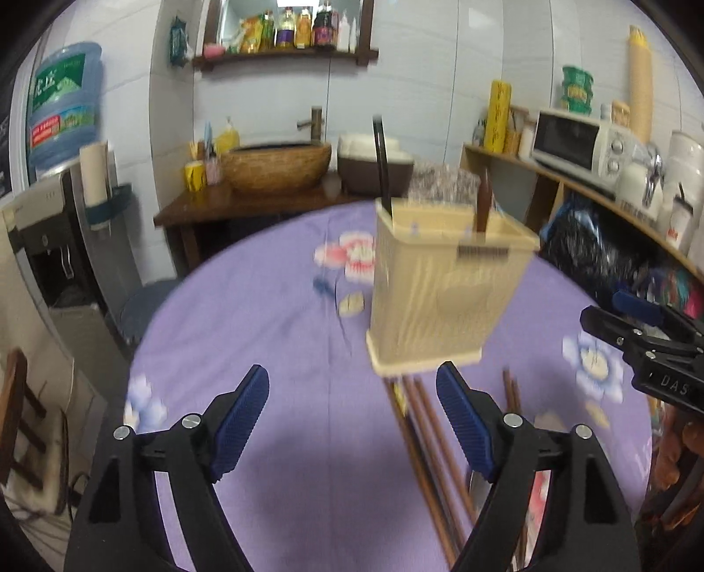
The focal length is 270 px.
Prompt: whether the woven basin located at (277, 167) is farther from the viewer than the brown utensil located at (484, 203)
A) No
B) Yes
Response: B

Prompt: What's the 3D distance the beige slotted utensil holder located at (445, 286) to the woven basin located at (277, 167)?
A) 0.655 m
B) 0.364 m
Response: A

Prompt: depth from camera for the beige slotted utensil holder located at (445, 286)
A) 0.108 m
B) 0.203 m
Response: B

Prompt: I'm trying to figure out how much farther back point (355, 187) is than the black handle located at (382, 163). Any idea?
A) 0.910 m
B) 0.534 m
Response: B

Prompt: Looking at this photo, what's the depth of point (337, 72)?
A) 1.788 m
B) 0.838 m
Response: B

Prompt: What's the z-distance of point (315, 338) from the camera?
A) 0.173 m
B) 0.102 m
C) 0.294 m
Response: C

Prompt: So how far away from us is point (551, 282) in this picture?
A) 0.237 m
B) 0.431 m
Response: B

